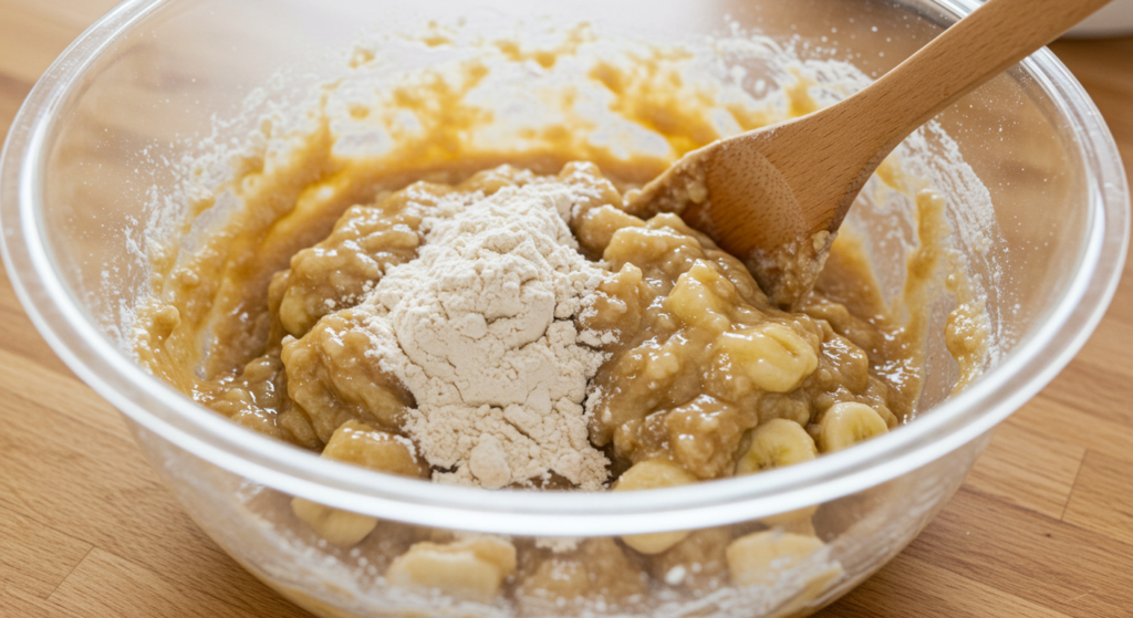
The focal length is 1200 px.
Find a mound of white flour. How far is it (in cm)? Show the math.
Position in the image: (494, 339)
Endpoints: (482, 197), (506, 484)
Apparent size = sqrt((506 - 482)^2 + (484 - 197)^2) = 288 px
True size: about 6.4 cm
Depth = focal length * true size / apparent size = 1200 * 6.4 / 288 = 26.7 cm
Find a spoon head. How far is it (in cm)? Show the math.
Position in the image: (746, 211)
Endpoints: (677, 161), (820, 269)
Apparent size = sqrt((820 - 677)^2 + (269 - 161)^2) = 179 px
True size: about 4.5 cm
Depth = focal length * true size / apparent size = 1200 * 4.5 / 179 = 30.2 cm
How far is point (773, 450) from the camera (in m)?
0.256
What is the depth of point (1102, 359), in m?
0.306
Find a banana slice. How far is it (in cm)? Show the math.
Position in the image: (366, 457)
Endpoints: (320, 535), (388, 432)
Apparent size = sqrt((388 - 320)^2 + (535 - 432)^2) = 123 px
True size: about 2.6 cm
Depth = focal length * true size / apparent size = 1200 * 2.6 / 123 = 25.4 cm
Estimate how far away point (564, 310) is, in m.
0.274
